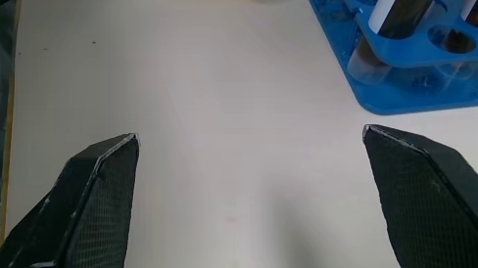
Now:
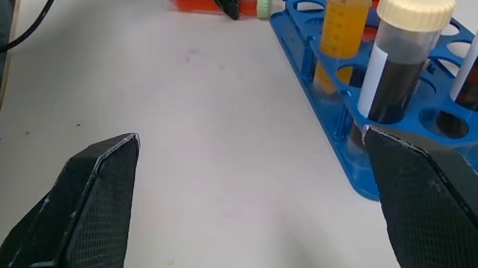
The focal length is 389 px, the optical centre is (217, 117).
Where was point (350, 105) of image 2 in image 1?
[361, 22]
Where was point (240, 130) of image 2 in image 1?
[253, 50]
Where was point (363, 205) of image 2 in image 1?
[370, 118]
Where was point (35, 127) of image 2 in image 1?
[54, 46]
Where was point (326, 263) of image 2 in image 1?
[333, 166]
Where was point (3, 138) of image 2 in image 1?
[24, 55]
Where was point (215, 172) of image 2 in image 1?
[229, 87]
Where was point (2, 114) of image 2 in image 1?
[20, 34]
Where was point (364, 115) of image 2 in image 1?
[375, 32]
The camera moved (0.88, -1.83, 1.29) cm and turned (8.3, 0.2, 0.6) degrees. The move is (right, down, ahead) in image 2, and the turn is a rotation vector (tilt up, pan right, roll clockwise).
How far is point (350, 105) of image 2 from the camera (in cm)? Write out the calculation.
Same point in image 1: (361, 22)
Lens distortion: small
With the camera's turn undone = (361, 22) rotated by (-8.3, -0.2, -0.6) degrees = (355, 79)
Disparity in y = 79 − 105 = -26 px
Pixels from centre = 79 − 117 = -38 px
Depth = (focal length × move down − pixels from centre × move ahead) ÷ disparity = (389 × (-1.83) − (-38) × 1.29) ÷ (-26) = (-711.87 − (-49.02)) ÷ (-26) = -662.85 ÷ (-26) = 25.5 cm
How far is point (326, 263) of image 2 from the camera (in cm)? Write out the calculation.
Same point in image 1: (333, 166)
Lens distortion: small
With the camera's turn undone = (333, 166) rotated by (-8.3, -0.2, -0.6) degrees = (336, 223)
Disparity in y = 223 − 263 = -40 px
Pixels from centre = 223 − 117 = 106 px
Depth = (focal length × move down − pixels from centre × move ahead) ÷ disparity = (389 × (-1.83) − 106 × 1.29) ÷ (-40) = (-711.87 − 136.74) ÷ (-40) = -848.61 ÷ (-40) = 21.2 cm
